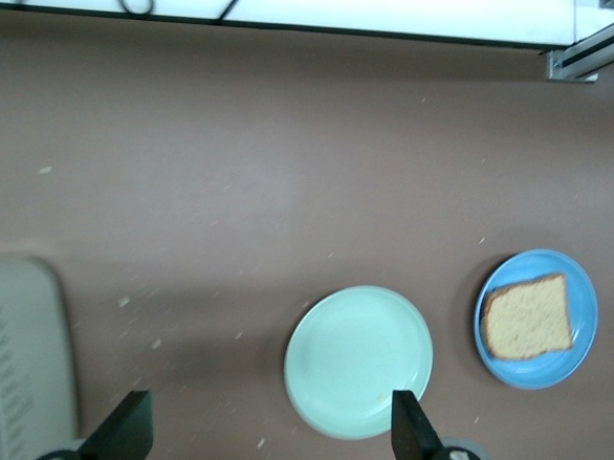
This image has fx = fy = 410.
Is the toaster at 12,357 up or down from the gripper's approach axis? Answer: down
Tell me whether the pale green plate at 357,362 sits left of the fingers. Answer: no
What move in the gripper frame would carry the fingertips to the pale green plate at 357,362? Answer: 88 millimeters right, 126 millimeters down and 369 millimeters forward
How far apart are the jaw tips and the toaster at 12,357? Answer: approx. 301 millimeters
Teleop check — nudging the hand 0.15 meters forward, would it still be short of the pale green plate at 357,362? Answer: yes
